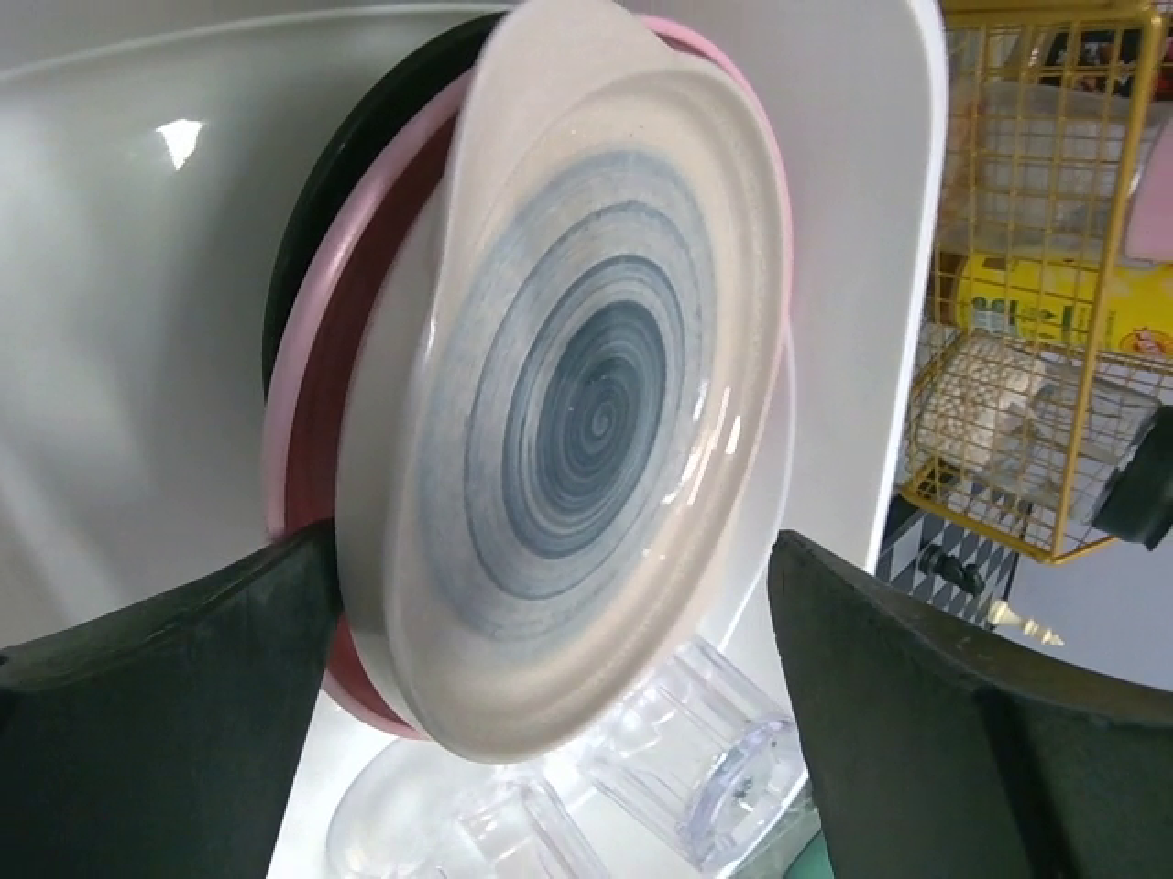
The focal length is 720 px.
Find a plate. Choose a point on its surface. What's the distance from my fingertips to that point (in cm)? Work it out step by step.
Where the fingertips would meet: pixel (555, 529), depth ≈ 14.9 cm
Plate: pixel (572, 444), depth ≈ 19.2 cm
Ahead = object depth - fingertip depth = 19.2 - 14.9 = 4.3 cm
Right of the fingertips ≈ 0.3 cm
Down from the fingertips ≈ -1.8 cm
Distance = √(ahead² + right² + down²) = √(4.3² + 0.3² + (-1.8)²) = 4.7 cm
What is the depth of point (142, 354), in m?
0.165
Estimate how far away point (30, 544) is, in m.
0.165
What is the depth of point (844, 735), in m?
0.102
